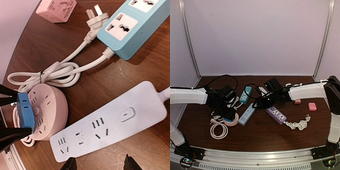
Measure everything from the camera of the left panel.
Operator: What's the along-axis gap between the gripper tips and the white power strip at 107,125 in cm?
Robot: 5.5
Operator: How far is the pink socket at 47,111 from where the fingertips are in cm?
Robot: 13.8
Operator: From the wrist camera, does the blue plug at 26,111 show up left or right of the gripper?
Robot: left
Operator: What's the approach distance from the fingertips to the blue plug at 26,111 in cm?
Robot: 8.7
